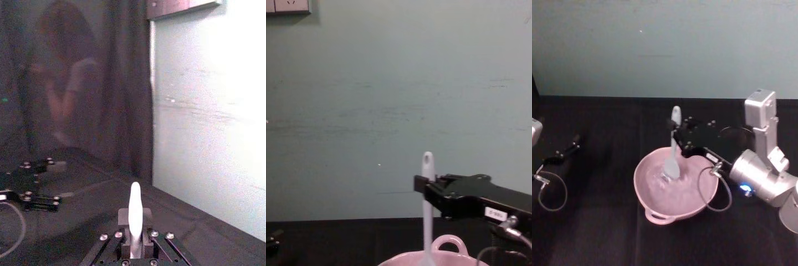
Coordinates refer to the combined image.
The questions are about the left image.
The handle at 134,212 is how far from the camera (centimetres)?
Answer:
14.0
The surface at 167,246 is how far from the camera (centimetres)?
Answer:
12.0
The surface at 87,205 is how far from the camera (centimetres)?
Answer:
48.4
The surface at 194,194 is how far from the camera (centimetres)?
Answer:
85.3
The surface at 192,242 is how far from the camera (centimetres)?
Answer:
38.6
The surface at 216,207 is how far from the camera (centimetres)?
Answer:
79.3
